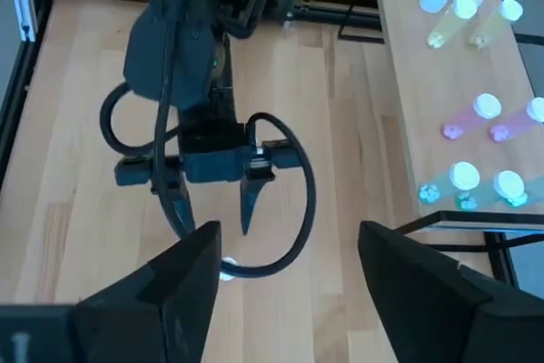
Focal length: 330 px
(1) To place a cup beside the pink bottle located at (533,116) on the side away from the white bottle located at (446,32), should it go right or left of the pink bottle located at (533,116) in the image?
Solution: right
(2) Suppose a haze effect is added that grows stronger toward the bottom of the picture; which of the white bottle located at (446,32) or the pink bottle located at (533,116) looks hazier?
Solution: the pink bottle
(3) If you slide a card upward over the picture from the bottom, which of the pink bottle located at (533,116) or the white cap located at (464,173) disappears sooner?
Solution: the white cap
(4) Scanning the image column by column from right to left, which do you reach first, the white bottle located at (446,32) or the pink bottle located at (533,116)?
Solution: the pink bottle
